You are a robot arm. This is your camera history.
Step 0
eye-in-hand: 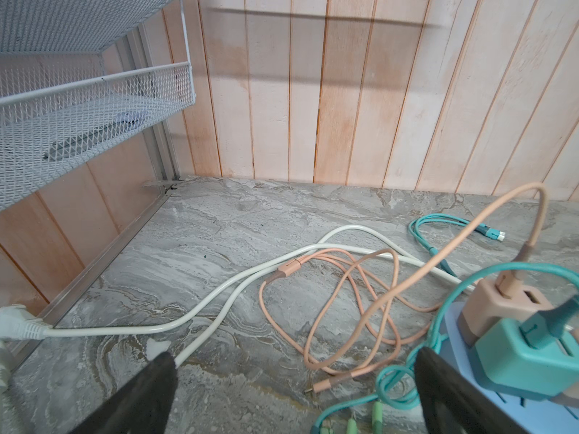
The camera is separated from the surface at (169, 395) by 8.9cm.
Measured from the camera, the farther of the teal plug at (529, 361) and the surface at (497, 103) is the surface at (497, 103).
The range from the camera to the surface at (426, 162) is 45.1cm.
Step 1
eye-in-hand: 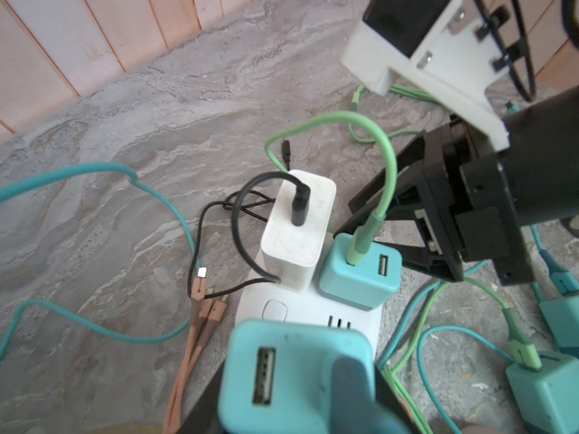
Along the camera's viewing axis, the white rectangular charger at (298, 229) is 13.2cm out.
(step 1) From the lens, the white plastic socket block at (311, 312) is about 16.7cm away.
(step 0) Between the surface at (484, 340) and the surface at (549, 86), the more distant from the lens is the surface at (549, 86).
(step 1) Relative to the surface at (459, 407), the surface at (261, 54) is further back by 17.1cm.
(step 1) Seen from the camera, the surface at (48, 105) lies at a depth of 29.8cm.
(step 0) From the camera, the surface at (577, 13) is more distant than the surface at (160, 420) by 24.8cm.
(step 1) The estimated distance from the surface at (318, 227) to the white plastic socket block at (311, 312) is 6.6cm.
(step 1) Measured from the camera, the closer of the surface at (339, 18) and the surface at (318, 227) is the surface at (318, 227).
